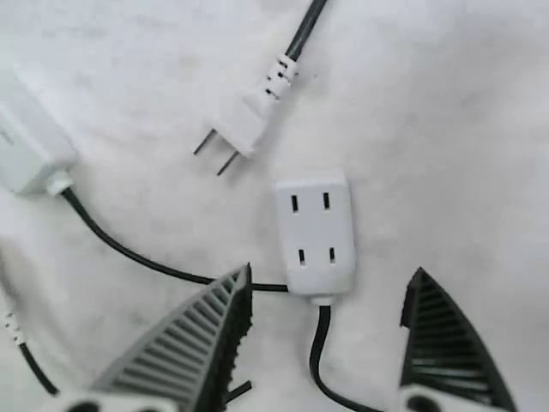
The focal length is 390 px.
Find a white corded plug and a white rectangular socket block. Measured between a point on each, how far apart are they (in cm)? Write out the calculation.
White corded plug: at (241, 122), depth ≈ 15.3 cm
White rectangular socket block: at (313, 206), depth ≈ 16.2 cm
Difference in the image plane ≈ 4.4 cm
Depth difference = 16.2 - 15.3 = 0.9 cm
Distance = √(difference in the image plane² + depth difference²) = √(4.4² + 0.9²) = 4.5 cm
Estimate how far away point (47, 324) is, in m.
0.206
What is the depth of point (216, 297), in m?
0.110
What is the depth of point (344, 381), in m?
0.193
